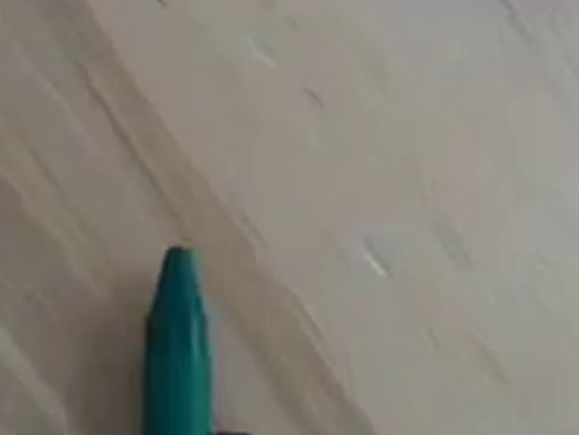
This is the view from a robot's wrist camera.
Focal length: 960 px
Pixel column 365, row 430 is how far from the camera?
12.1 cm

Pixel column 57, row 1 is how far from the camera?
13.2 cm

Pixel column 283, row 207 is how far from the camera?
13.0 cm

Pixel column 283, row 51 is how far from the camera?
14.0 cm

